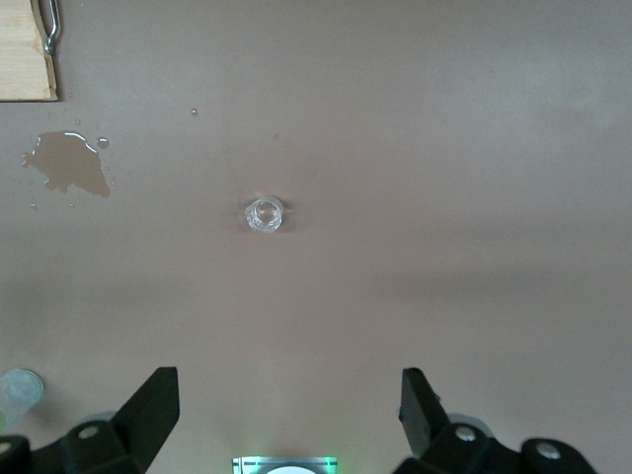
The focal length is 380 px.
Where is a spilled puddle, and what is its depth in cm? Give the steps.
Pixel: (62, 155)
Edges: (24, 157), (100, 165)
Size in the image = sqrt((100 - 24)^2 + (165 - 157)^2) = 76 px
Actual size: about 11.4 cm
Distance = focal length * actual size / size in the image = 380 * 11.4 / 76 = 57.0 cm
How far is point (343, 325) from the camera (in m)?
0.65
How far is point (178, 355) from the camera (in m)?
0.66
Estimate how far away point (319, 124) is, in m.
0.56
